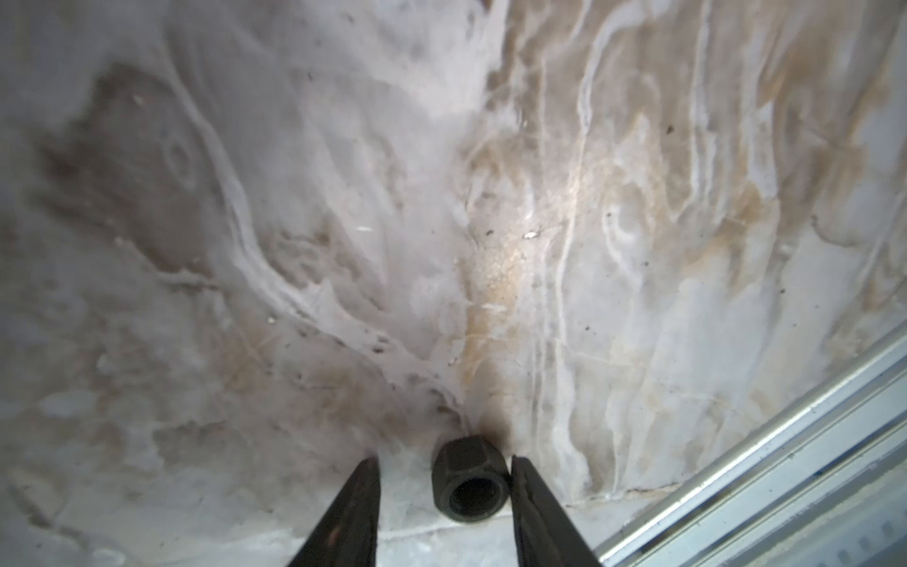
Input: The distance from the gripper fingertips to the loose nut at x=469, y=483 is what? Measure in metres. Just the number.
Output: 0.008
